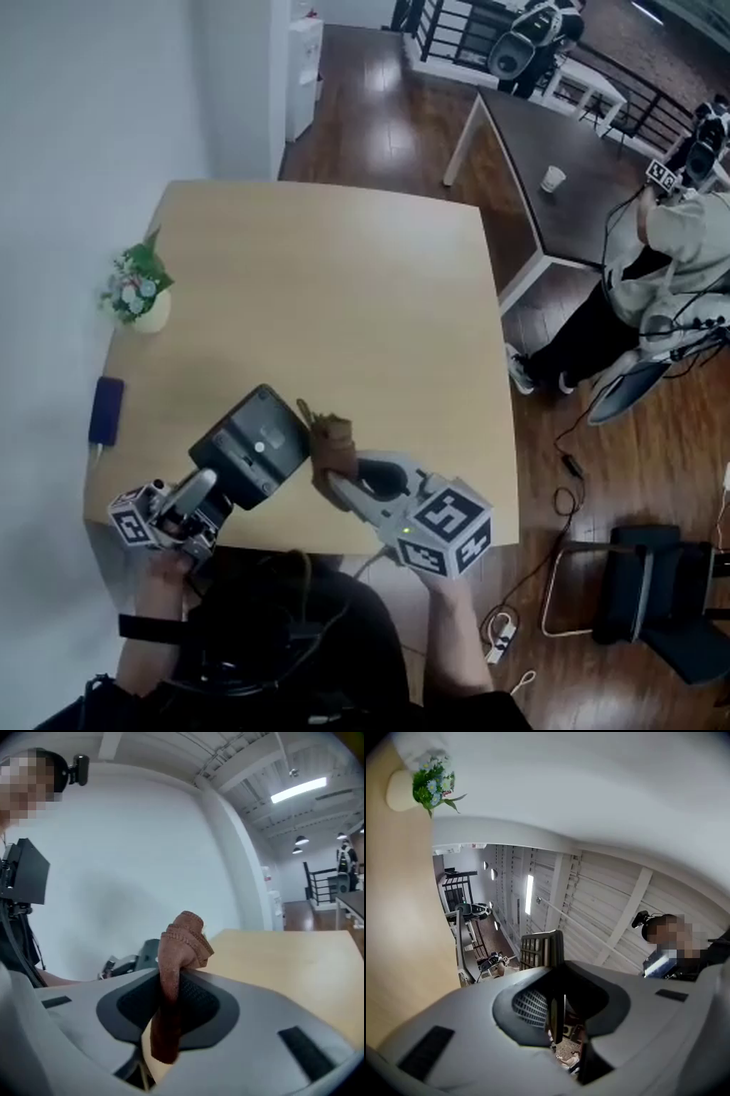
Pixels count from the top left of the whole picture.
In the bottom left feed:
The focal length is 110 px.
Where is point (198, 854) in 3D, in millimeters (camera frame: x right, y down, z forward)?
(162, -573, 962)

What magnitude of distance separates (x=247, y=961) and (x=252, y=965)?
4.7cm

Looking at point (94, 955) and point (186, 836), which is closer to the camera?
point (94, 955)

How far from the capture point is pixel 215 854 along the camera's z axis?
44.91 inches

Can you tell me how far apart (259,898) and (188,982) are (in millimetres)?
1454

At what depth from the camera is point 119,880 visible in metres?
0.552

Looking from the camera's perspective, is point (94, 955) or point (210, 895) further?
point (210, 895)

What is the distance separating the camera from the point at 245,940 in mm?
717

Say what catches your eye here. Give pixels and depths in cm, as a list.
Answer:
- cloth (177,953): 9.5 cm
- calculator (148,949): 22.4 cm

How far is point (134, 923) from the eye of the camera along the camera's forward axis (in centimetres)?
58.8

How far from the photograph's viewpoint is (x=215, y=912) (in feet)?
3.331

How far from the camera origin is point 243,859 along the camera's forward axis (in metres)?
1.141

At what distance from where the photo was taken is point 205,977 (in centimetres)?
8.6

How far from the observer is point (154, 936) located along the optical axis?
65.4cm

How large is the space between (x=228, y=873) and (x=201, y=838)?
535mm

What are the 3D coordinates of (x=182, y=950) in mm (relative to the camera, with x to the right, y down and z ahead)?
(1, 34, 97)

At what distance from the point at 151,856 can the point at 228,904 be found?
0.939 metres

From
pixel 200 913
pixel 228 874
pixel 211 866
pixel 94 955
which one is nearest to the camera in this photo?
pixel 94 955
